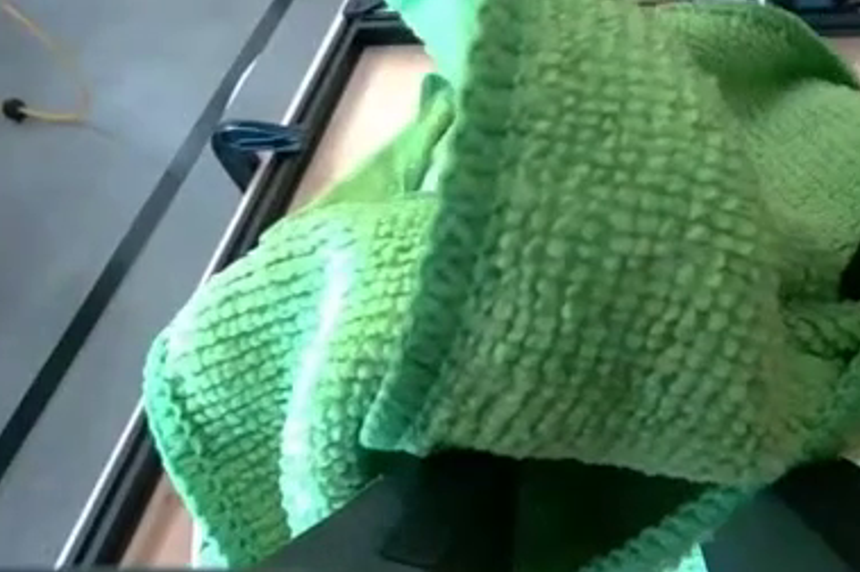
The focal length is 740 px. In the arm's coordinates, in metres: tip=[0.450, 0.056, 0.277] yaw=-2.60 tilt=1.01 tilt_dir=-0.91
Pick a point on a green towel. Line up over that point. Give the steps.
Green towel: at (643, 237)
Going straight down, the gripper lands at: (603, 417)
Offset right in the image ≈ 0.009 m
Offset up in the image ≈ -0.009 m (measured in the arm's xy plane; from this camera angle, the point appears above the landing spot)
Image right, in the arm's axes = (cos(yaw), sin(yaw)) = (cos(-2.60), sin(-2.60)) = (-0.857, -0.516)
Image up, in the arm's axes = (-sin(yaw), cos(yaw)) = (0.516, -0.857)
Move = offset right × image right + offset up × image up = 0.009 × (-0.857, -0.516) + (-0.009) × (0.516, -0.857) = (-0.012, 0.003) m
Goal = tip + move = (0.450, 0.056) + (-0.012, 0.003) = (0.438, 0.059) m
Length of the move = √((-0.012)² + 0.003²) = 0.012 m
Lined up to begin with (within 0.02 m)? 0.012 < 0.02, so yes
